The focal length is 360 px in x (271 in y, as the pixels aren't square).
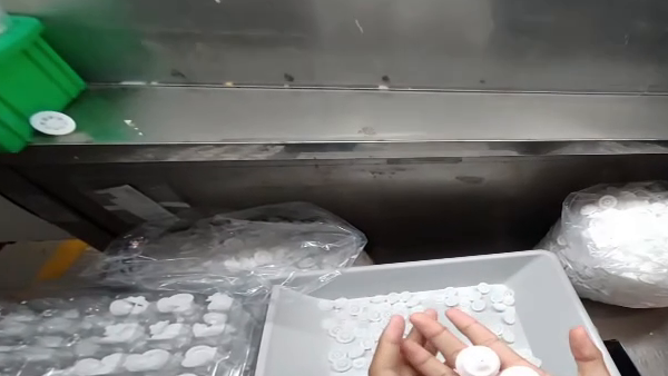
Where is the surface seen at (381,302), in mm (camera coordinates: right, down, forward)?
(65, 259, 622)

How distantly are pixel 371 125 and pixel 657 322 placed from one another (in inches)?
25.19

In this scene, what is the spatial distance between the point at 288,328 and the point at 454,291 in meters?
0.277

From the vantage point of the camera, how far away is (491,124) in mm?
417

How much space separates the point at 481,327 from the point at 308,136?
1.002 ft

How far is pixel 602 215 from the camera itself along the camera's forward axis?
44.1cm

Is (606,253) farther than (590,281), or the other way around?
(590,281)

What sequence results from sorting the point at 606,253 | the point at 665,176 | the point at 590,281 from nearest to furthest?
the point at 606,253, the point at 590,281, the point at 665,176

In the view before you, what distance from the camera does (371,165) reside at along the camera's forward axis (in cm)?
61.1

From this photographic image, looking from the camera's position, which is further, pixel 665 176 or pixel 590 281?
pixel 665 176

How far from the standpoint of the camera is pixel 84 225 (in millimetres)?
783

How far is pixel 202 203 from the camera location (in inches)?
27.86

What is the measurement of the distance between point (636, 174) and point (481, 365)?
2.083ft

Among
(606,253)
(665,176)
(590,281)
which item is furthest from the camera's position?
(665,176)

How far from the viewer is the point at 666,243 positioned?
357 millimetres

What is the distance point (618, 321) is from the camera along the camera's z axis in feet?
1.541

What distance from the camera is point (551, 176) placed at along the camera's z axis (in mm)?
593

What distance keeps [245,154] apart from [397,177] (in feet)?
0.851

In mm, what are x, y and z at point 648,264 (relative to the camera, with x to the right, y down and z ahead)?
(365, 105, 328)

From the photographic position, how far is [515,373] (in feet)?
0.535

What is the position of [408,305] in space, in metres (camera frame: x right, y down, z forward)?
(0.111, 0.266, 0.606)

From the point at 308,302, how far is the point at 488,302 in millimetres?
306
